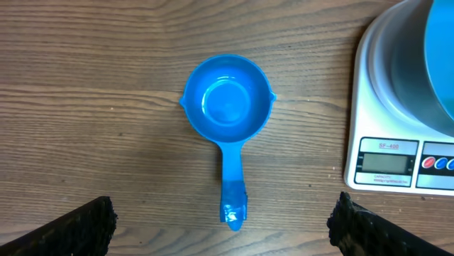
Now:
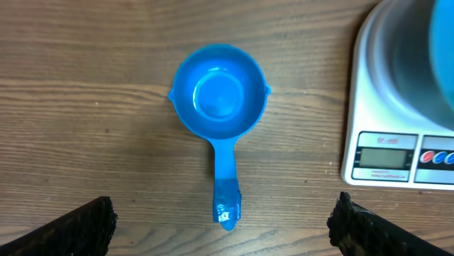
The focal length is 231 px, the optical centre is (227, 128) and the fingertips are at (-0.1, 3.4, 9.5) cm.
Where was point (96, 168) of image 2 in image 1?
[110, 170]
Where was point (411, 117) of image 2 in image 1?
[411, 124]
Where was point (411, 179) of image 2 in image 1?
[413, 184]
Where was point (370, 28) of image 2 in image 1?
[370, 40]
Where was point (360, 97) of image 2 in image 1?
[361, 104]
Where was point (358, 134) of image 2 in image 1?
[360, 140]
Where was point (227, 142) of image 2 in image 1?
[234, 145]
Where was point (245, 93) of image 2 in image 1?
[252, 100]
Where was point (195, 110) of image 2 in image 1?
[204, 116]
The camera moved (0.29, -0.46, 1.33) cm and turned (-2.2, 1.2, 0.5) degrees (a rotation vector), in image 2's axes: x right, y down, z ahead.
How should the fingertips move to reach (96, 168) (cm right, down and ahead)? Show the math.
In image 1: (110, 170)
Lens distortion: small
With the camera's turn undone = (110, 170) rotated by (2.2, -1.2, -0.5) degrees = (105, 162)
Shift in x = 105 − 96 = 9 px, too small to triangulate
Estimated depth ≈ 25.6 cm
Right of the camera = (x − centre x) × depth / focal length = (96 − 227) × 25.6 / 231 = -14.5 cm
Down from the camera = (y − centre y) × depth / focal length = (168 − 128) × 25.6 / 231 = 4.4 cm
Offset = (right, down, depth) − fingertips = (-14.5, 4.4, 25.6) − (-0.1, 3.4, 9.5) = (-14.4, 1.0, 16.1) cm
Would closing now pinch that exact spot? no
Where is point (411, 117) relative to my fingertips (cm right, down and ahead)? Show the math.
In image 1: (411, 124)
Lens distortion: small
With the camera's turn undone = (411, 124) rotated by (2.2, -1.2, -0.5) degrees = (403, 114)
Shift in x = 403 − 411 = -8 px, too small to triangulate
Estimated depth ≈ 24.1 cm
Right of the camera ≈ 19.4 cm
Down from the camera ≈ -1.2 cm
Offset = (right, down, depth) − fingertips = (19.4, -1.2, 24.1) − (-0.1, 3.4, 9.5) = (19.5, -4.6, 14.6) cm
Would closing now pinch that exact spot? no
